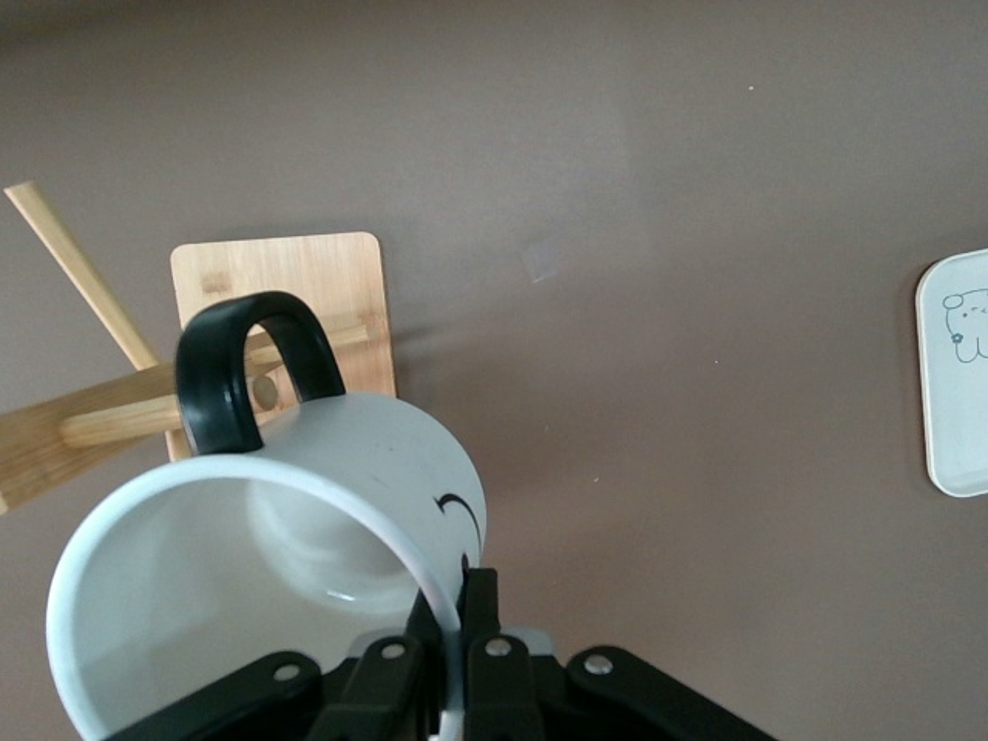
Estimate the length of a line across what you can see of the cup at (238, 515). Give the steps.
Physical size ≈ 10.5 cm
Edge pixels: (88, 516), (484, 514)
Size in pixels = √((484 − 88)² + (516 − 514)²) = 396 px
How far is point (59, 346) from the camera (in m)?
0.465
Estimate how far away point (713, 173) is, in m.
0.479
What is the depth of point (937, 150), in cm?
48.9
